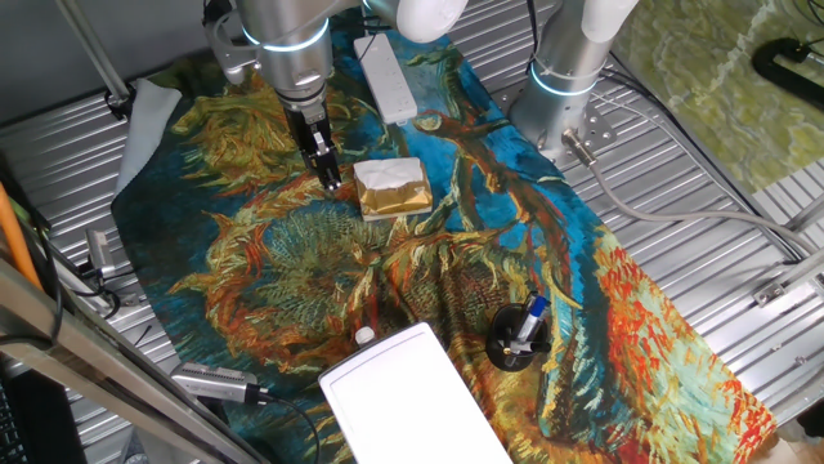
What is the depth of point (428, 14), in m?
0.62
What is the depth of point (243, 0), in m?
0.63
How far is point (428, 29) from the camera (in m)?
0.64
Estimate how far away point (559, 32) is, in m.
0.98
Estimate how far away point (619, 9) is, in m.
0.92
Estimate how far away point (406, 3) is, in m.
0.61
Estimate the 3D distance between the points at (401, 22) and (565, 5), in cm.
42.3
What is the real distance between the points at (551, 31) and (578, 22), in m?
0.07
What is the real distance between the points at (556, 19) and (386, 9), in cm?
44.9
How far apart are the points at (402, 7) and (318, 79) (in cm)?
17.1
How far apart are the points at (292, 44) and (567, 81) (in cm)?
55.9
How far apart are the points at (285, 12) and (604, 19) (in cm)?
52.7
